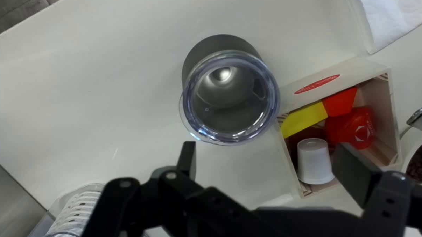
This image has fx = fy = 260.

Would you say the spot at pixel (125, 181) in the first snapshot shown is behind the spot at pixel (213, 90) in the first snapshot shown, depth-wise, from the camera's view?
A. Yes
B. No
B. No
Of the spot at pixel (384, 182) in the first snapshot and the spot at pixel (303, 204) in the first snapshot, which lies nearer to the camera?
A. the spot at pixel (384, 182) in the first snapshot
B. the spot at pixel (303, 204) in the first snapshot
A. the spot at pixel (384, 182) in the first snapshot
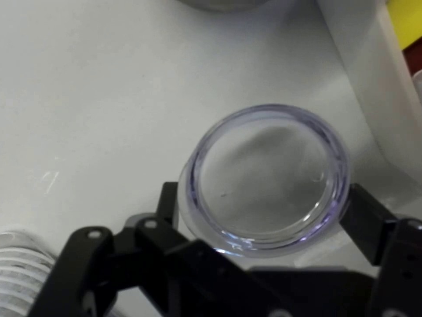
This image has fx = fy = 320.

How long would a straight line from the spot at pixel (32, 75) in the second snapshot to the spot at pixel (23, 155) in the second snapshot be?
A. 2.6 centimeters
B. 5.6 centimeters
B. 5.6 centimeters
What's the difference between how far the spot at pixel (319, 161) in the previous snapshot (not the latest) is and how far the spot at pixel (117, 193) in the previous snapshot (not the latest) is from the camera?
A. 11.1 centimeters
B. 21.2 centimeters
B. 21.2 centimeters
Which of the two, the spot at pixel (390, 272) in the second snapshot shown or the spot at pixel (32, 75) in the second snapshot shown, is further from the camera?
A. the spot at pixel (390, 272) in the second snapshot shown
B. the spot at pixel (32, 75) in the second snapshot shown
B. the spot at pixel (32, 75) in the second snapshot shown
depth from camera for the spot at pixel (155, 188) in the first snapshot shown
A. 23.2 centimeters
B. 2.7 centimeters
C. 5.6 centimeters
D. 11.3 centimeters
D. 11.3 centimeters
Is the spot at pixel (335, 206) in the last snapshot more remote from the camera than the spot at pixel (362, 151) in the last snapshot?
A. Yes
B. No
B. No
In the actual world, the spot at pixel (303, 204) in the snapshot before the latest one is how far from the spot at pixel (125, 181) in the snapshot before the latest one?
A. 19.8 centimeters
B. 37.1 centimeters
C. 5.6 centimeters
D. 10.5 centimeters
B. 37.1 centimeters
